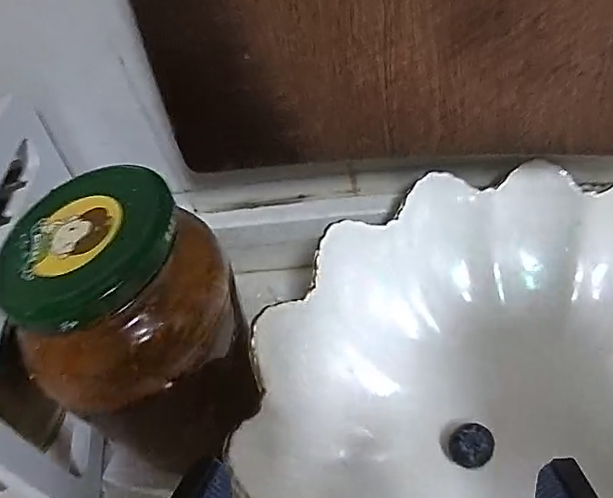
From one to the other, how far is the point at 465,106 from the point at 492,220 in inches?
3.06

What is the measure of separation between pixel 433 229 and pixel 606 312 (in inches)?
4.35

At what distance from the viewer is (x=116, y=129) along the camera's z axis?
31.8 cm

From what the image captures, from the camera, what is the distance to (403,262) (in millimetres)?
296

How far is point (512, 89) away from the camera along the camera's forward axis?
24.2 cm

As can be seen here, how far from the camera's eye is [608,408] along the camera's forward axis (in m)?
0.254

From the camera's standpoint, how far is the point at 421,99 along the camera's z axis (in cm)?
25.3

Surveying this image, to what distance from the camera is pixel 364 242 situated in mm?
289

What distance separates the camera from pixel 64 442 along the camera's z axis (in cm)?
26.4

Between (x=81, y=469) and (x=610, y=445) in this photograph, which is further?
(x=81, y=469)

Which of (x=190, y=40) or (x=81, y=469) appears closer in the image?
(x=190, y=40)

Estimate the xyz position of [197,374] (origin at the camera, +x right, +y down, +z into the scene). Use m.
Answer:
(-0.045, 0.050, 0.226)

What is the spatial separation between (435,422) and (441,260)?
3.43 inches

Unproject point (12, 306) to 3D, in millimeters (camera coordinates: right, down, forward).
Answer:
(-111, 18, 193)

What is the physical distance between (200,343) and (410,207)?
13.7cm

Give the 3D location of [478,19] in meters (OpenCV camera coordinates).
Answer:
(0.069, -0.099, 0.221)

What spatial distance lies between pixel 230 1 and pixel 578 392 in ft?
0.831

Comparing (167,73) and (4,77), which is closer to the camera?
(167,73)

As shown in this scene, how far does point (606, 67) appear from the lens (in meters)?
0.224

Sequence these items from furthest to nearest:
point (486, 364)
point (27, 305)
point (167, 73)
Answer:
point (486, 364)
point (167, 73)
point (27, 305)

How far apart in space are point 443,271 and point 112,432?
0.615 feet

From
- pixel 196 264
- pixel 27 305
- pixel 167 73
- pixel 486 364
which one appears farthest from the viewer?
pixel 486 364

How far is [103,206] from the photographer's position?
21.8 cm
